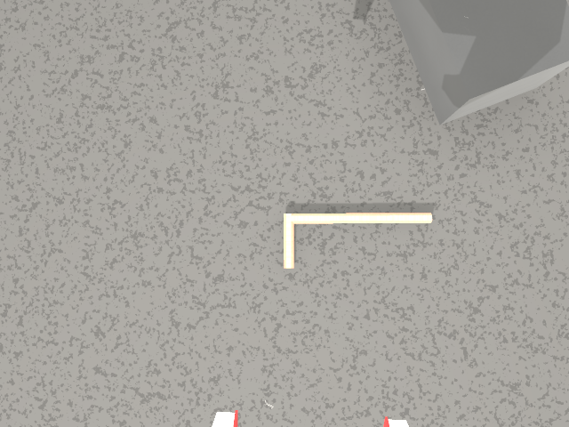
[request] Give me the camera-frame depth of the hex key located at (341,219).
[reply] 9.7 inches
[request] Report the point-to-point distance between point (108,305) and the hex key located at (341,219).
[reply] 4.7 inches
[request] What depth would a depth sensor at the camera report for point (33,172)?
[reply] 10.2 inches
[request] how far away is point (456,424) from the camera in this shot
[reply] 9.6 inches
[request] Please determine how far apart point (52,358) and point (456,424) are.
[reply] 7.7 inches
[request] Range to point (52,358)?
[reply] 10.0 inches
